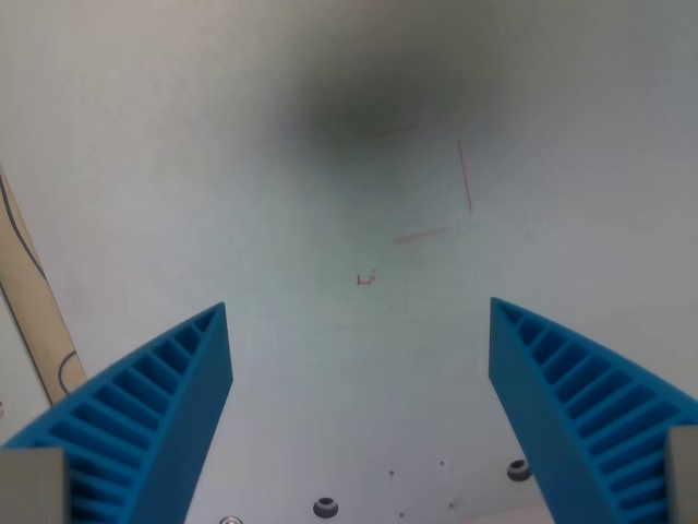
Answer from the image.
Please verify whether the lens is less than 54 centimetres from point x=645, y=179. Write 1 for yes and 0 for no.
1
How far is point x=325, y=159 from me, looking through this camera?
Close to 38.2 centimetres.
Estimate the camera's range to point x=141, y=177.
38.4 centimetres from the camera.
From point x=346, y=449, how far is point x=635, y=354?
approx 19.6 centimetres
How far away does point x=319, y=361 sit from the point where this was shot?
Point x=319, y=361 sits about 41.9 centimetres away.
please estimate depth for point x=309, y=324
Estimated at 41.2 centimetres.
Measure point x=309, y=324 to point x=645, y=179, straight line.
Looks like 21.8 centimetres.
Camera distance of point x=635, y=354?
It's about 42.1 centimetres away.
